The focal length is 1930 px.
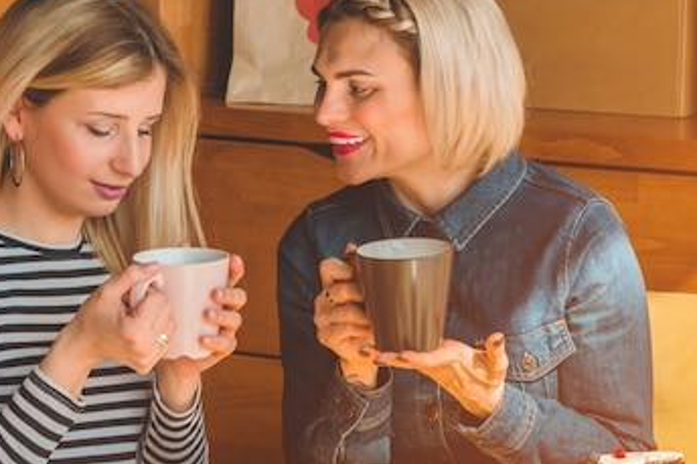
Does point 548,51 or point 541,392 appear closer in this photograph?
point 541,392

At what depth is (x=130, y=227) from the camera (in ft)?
7.09

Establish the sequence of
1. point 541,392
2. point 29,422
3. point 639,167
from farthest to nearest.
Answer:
point 639,167, point 541,392, point 29,422

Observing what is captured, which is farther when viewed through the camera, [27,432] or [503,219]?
[503,219]

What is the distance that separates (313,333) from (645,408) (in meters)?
0.39

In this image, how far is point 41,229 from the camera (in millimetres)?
2066

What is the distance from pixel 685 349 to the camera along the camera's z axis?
224 centimetres

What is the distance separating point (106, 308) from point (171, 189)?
1.44ft

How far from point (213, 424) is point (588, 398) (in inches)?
48.1

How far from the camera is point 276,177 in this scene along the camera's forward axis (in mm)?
3111

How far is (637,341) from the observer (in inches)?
82.5

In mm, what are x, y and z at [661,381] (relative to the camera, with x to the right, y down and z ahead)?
(364, 174, 2249)

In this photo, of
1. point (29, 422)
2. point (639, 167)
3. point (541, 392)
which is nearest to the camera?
point (29, 422)

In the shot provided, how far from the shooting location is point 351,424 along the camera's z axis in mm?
2101

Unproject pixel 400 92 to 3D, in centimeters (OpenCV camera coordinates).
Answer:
(6, -16, 220)

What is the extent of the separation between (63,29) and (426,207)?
49 cm

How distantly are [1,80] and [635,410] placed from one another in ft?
2.50

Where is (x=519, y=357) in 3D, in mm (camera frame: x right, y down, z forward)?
(188, 138, 2119)

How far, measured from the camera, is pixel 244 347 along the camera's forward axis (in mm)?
3175

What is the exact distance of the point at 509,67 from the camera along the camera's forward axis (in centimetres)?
224

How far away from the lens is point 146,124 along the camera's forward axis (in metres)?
2.06

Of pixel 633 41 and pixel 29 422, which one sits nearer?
pixel 29 422

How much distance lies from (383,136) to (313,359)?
0.27 metres
